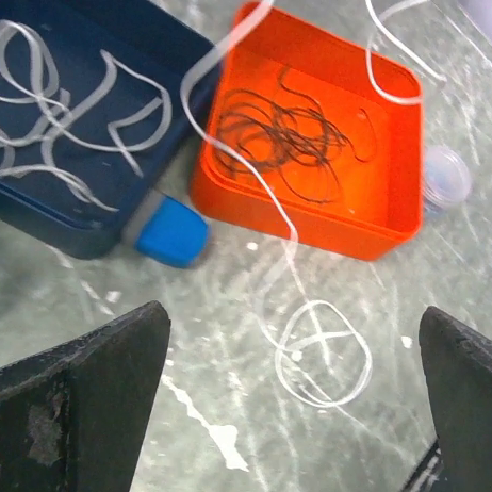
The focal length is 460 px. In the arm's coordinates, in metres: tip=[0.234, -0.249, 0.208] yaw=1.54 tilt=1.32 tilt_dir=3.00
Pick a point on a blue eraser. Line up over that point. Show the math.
Blue eraser: pixel (171, 236)
Where the gripper would land: (179, 387)
Error right in the image ≈ -0.022 m
Error up in the image ≈ 0.100 m
Image right, in the arm's axes = (cos(yaw), sin(yaw)) = (cos(1.54), sin(1.54)) = (0.031, 1.000)
Image up, in the arm's axes = (-sin(yaw), cos(yaw)) = (-1.000, 0.031)
Move = error right * image right + error up * image up = -0.022 * (0.031, 1.000) + 0.100 * (-1.000, 0.031) = (-0.101, -0.019) m
New position = tip + move = (0.234, -0.249) + (-0.101, -0.019) = (0.133, -0.268) m
Distance to move = sqrt((-0.101)^2 + (-0.019)^2) = 0.103 m
Lined up before the move (within 0.02 m)? 0.103 >= 0.02, so no
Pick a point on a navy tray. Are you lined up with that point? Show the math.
Navy tray: pixel (125, 27)
Where the gripper would land: (179, 387)
Error right in the image ≈ -0.085 m
Error up in the image ≈ 0.276 m
Image right, in the arm's axes = (cos(yaw), sin(yaw)) = (cos(1.54), sin(1.54)) = (0.031, 1.000)
Image up, in the arm's axes = (-sin(yaw), cos(yaw)) = (-1.000, 0.031)
Move = error right * image right + error up * image up = -0.085 * (0.031, 1.000) + 0.276 * (-1.000, 0.031) = (-0.279, -0.076) m
New position = tip + move = (0.234, -0.249) + (-0.279, -0.076) = (-0.045, -0.325) m
Distance to move = sqrt((-0.279)^2 + (-0.076)^2) = 0.289 m
Lined up (within 0.02 m)? 0.289 >= 0.02, so no
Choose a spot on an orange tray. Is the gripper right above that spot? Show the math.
Orange tray: pixel (291, 59)
Where the gripper would land: (179, 387)
Error right in the image ≈ 0.062 m
Error up in the image ≈ 0.311 m
Image right, in the arm's axes = (cos(yaw), sin(yaw)) = (cos(1.54), sin(1.54)) = (0.031, 1.000)
Image up, in the arm's axes = (-sin(yaw), cos(yaw)) = (-1.000, 0.031)
Move = error right * image right + error up * image up = 0.062 * (0.031, 1.000) + 0.311 * (-1.000, 0.031) = (-0.309, 0.072) m
New position = tip + move = (0.234, -0.249) + (-0.309, 0.072) = (-0.075, -0.177) m
Distance to move = sqrt((-0.309)^2 + 0.072^2) = 0.317 m
Lined up (within 0.02 m)? 0.317 >= 0.02, so no
